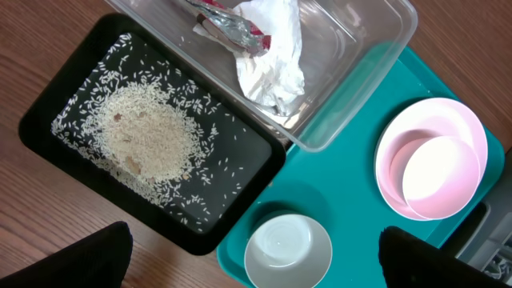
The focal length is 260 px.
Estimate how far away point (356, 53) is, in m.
0.356
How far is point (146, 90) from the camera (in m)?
0.333
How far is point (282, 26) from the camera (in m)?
0.306
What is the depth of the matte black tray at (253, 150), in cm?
33.2
